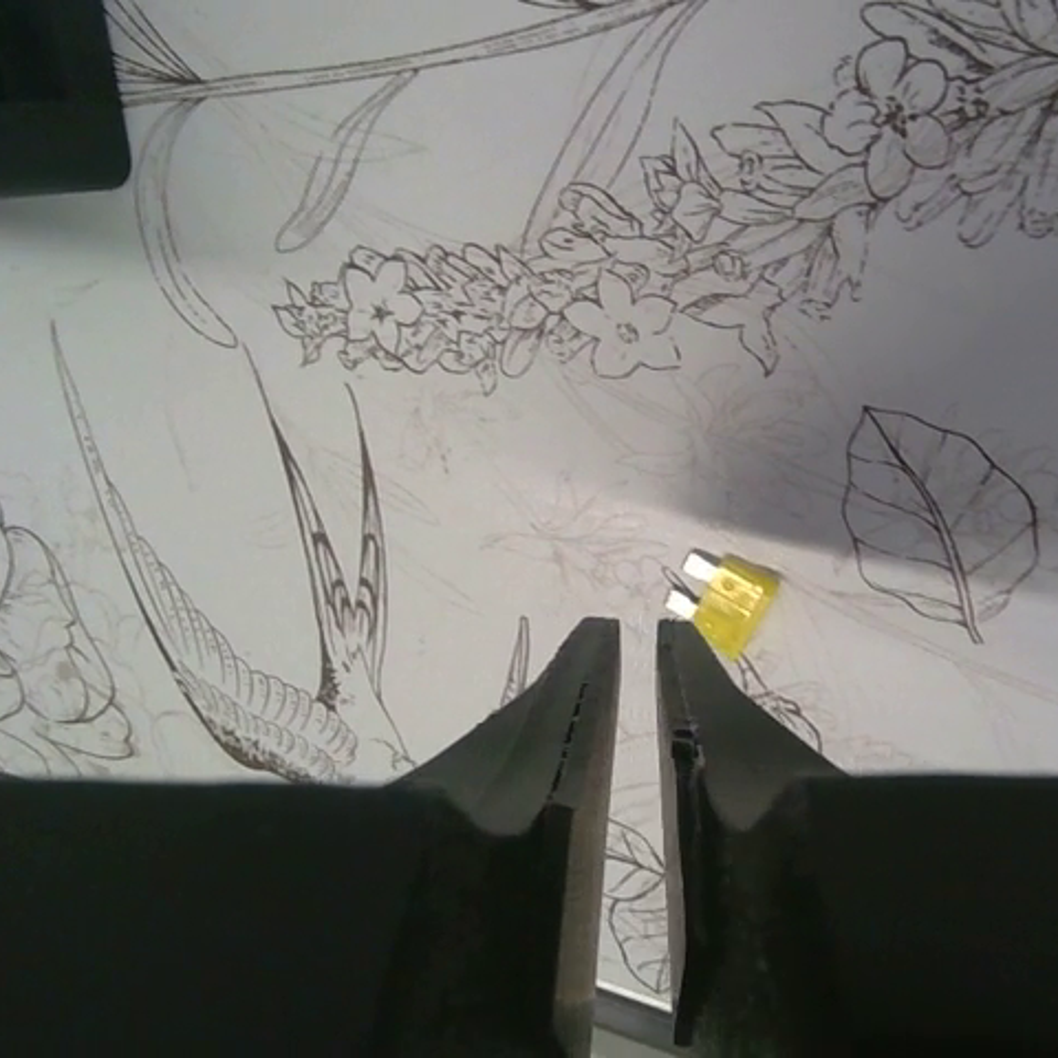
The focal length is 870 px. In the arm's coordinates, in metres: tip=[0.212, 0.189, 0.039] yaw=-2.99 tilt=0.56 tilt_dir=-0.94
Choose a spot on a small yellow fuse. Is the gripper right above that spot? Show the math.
Small yellow fuse: at (737, 596)
Going straight down, the gripper lands at: (666, 561)
Offset right in the image ≈ 0.015 m
Offset up in the image ≈ -0.006 m
Image right, in the arm's axes = (cos(yaw), sin(yaw)) = (cos(-2.99), sin(-2.99)) = (-0.989, -0.151)
Image up, in the arm's axes = (-sin(yaw), cos(yaw)) = (0.151, -0.989)
Move = offset right * image right + offset up * image up = 0.015 * (-0.989, -0.151) + (-0.006) * (0.151, -0.989) = (-0.016, 0.004) m
New position = tip + move = (0.212, 0.189) + (-0.016, 0.004) = (0.196, 0.193) m
Length of the move = sqrt((-0.016)^2 + 0.004^2) = 0.016 m
Lined up (within 0.02 m)? 0.016 < 0.02, so yes
